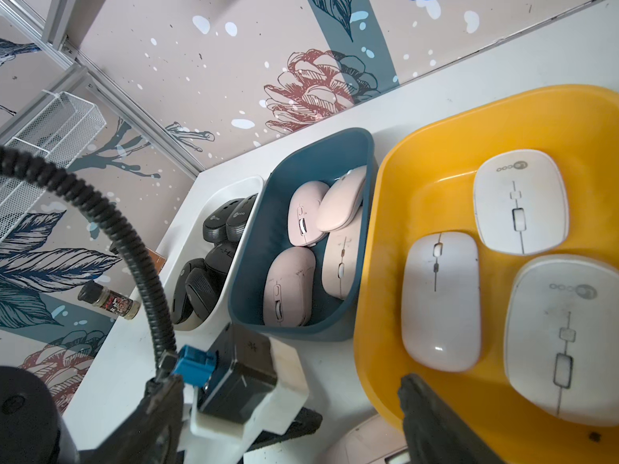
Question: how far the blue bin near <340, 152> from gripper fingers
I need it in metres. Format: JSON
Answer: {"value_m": 0.310}

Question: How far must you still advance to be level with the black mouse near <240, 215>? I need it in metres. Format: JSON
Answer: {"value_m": 0.299}

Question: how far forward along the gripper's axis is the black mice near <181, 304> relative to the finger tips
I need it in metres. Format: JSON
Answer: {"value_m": 0.236}

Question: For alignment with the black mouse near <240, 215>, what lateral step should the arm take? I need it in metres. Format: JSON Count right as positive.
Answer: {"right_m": -0.079}

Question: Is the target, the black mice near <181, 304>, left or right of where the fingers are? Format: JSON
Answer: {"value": "left"}

